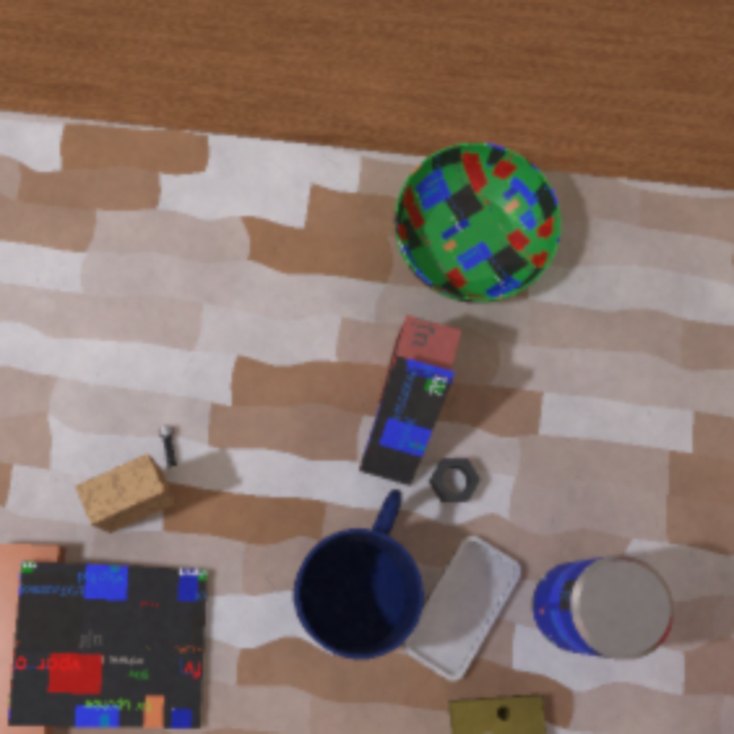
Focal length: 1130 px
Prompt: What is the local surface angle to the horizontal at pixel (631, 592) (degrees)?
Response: 0

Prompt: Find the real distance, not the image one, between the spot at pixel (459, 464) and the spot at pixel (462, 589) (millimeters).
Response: 93

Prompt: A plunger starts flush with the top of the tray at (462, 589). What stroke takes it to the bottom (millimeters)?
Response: 9

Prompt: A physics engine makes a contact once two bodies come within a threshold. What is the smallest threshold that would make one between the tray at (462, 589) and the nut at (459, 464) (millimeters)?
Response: 26

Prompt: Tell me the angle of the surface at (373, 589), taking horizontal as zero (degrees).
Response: 0

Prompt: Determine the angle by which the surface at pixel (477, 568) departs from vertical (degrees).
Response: 90

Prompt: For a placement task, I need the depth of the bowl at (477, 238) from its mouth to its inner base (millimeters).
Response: 40

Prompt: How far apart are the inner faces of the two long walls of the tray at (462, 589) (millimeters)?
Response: 42

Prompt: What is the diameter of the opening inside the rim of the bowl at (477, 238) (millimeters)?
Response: 123

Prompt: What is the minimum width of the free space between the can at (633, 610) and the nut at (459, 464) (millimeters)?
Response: 77

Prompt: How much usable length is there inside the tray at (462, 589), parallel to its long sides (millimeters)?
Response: 93

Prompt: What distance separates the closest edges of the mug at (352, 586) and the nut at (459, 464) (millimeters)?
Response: 37

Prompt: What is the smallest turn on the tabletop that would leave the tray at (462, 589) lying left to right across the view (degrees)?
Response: 59

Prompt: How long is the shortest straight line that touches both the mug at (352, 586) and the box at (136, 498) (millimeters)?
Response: 105

